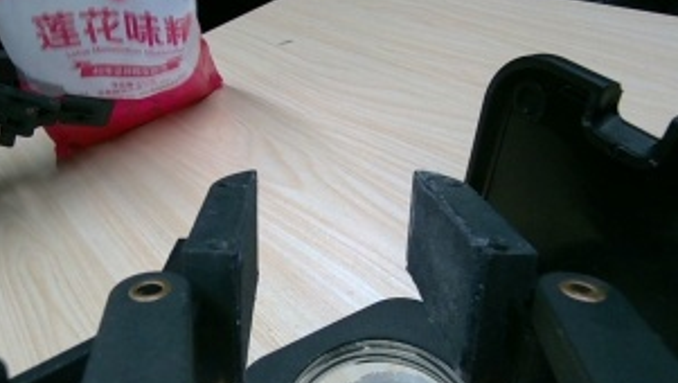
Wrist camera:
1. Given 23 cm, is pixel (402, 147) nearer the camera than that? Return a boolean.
false
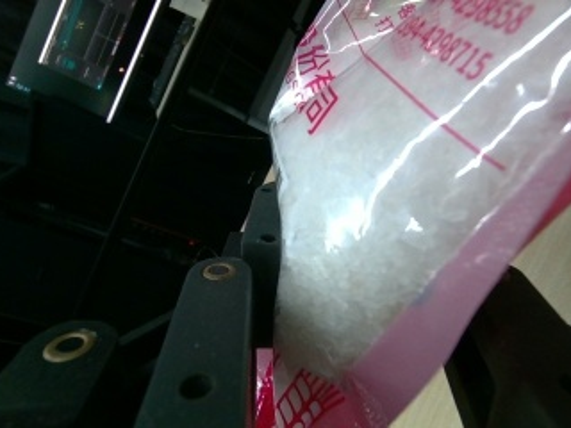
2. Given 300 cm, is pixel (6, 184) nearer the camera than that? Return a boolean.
true
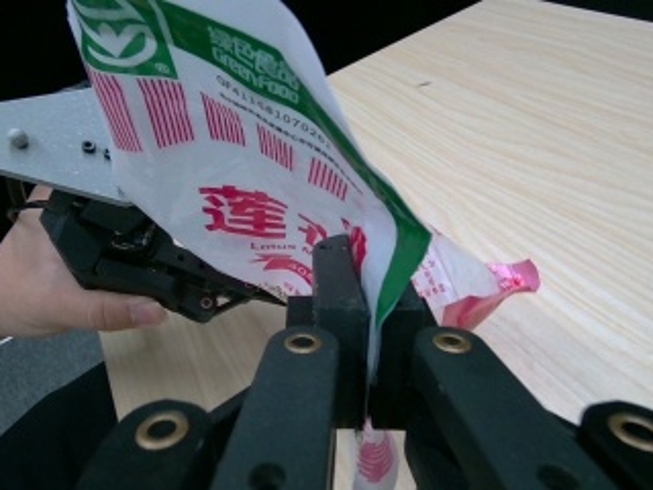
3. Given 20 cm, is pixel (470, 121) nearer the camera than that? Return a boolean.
false
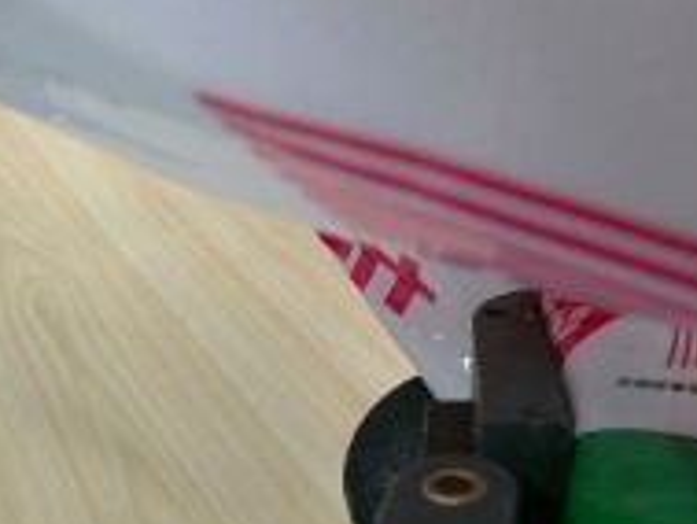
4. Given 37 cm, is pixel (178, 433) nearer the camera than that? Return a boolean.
true
